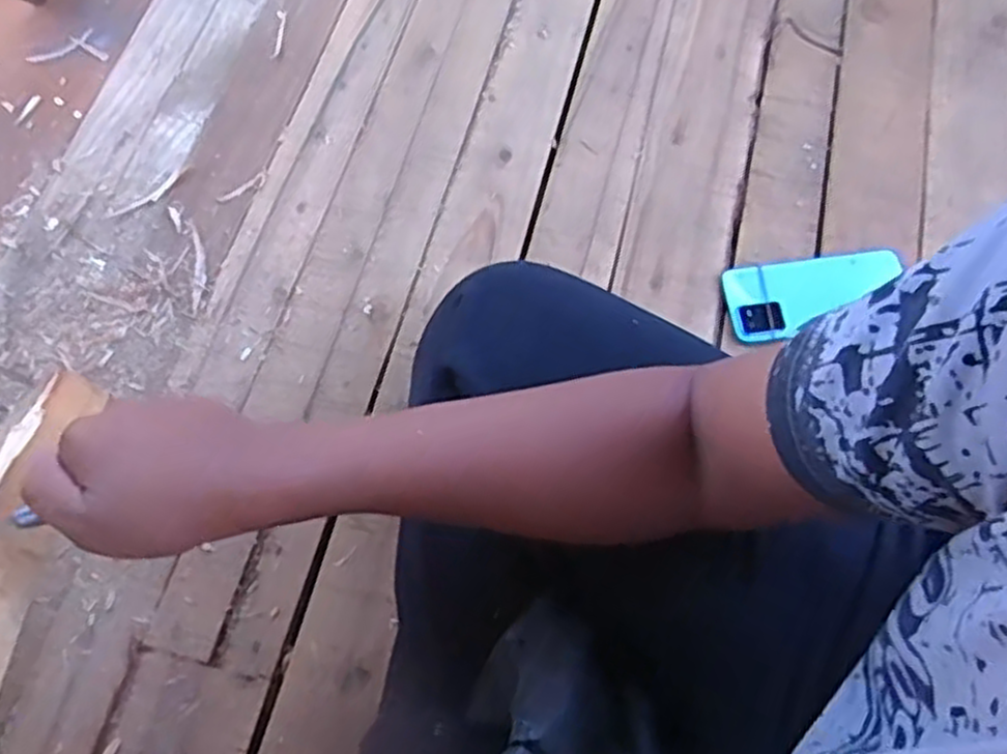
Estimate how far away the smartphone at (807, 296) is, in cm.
72.3
